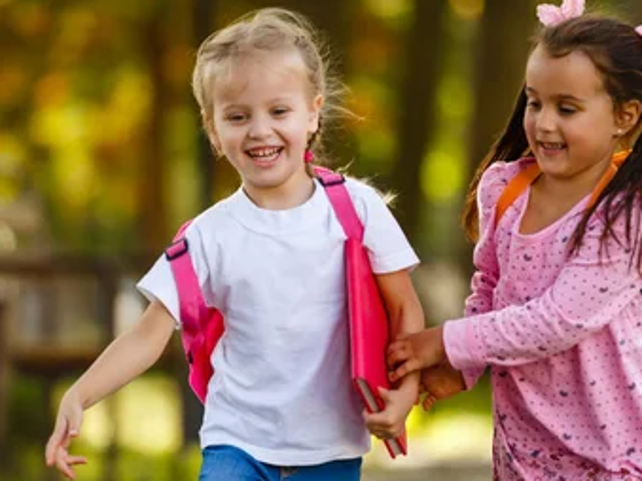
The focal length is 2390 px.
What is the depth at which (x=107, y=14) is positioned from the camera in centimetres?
2418

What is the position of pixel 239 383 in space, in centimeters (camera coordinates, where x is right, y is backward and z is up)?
(-17, -513, -31)

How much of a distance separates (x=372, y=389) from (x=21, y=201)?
10623 mm

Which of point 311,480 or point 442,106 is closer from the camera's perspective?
point 311,480

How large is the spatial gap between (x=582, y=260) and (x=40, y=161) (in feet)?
87.0

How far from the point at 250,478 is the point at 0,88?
894 inches

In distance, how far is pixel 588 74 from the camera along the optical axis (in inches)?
203

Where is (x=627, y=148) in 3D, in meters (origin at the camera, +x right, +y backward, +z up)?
(0.68, -5.35, 0.21)

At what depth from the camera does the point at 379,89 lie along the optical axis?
32.4 meters

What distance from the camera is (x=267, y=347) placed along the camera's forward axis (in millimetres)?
5105

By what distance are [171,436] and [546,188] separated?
1226 cm

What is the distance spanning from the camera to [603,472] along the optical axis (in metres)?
5.08

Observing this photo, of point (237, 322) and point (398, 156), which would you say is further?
point (398, 156)

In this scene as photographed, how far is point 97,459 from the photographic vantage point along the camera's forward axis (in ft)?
48.0

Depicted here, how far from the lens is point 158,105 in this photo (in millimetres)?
27340

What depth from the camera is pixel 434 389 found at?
5304mm

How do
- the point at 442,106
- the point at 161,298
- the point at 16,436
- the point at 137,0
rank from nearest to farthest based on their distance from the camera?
the point at 161,298, the point at 16,436, the point at 137,0, the point at 442,106

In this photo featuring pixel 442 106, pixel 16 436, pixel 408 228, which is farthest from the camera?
pixel 442 106

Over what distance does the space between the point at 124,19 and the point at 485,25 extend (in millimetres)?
5933

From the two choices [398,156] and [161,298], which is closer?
[161,298]

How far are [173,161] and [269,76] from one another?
1293 inches

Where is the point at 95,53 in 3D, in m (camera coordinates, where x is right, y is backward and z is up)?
(-2.62, -27.79, 2.17)

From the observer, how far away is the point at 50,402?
1337cm
